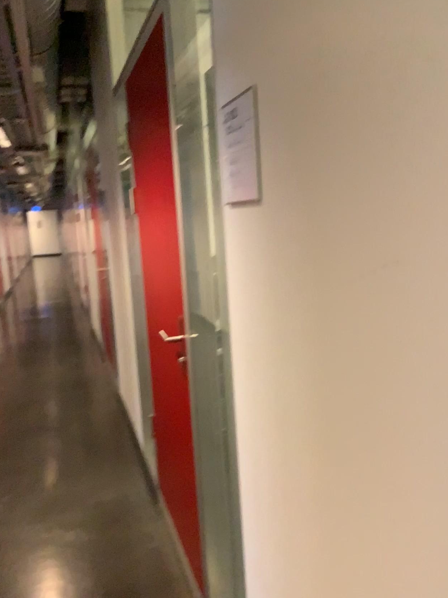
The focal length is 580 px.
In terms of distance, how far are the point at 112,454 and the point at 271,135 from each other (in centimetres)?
305

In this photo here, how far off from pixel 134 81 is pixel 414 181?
2.02 metres

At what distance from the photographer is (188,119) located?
5.80ft

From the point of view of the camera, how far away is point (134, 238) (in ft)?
10.2

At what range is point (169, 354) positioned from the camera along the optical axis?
2261 millimetres

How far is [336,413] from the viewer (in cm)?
90

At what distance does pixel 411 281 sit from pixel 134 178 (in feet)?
7.27

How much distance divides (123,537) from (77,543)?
0.21 m

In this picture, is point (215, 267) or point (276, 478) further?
point (215, 267)

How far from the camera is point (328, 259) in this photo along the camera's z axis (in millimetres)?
861

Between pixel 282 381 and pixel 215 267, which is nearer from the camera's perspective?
pixel 282 381

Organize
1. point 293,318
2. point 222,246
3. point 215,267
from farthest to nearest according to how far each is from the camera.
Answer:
point 215,267 > point 222,246 > point 293,318

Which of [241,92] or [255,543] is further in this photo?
[255,543]

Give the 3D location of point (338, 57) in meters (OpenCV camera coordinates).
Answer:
(0.15, -0.32, 0.77)

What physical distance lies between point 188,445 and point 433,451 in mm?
1549

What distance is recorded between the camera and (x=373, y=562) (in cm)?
82

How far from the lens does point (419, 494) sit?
69cm

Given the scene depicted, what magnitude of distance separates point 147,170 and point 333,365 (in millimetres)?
1692

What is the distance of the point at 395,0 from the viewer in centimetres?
64

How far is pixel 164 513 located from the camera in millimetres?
2804

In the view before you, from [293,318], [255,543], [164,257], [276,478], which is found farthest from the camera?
[164,257]

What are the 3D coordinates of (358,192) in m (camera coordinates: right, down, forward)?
(0.18, -0.14, 0.76)

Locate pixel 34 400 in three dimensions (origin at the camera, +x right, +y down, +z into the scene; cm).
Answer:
(-159, 84, 481)
